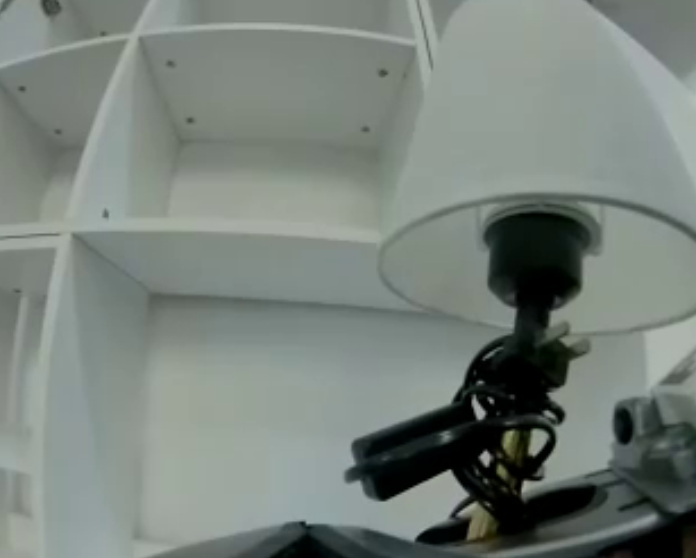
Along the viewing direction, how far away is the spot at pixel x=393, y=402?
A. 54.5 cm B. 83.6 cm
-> A
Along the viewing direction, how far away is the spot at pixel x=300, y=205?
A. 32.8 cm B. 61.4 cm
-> B
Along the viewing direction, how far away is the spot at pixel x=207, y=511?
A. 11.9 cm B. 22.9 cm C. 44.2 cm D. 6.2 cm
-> C
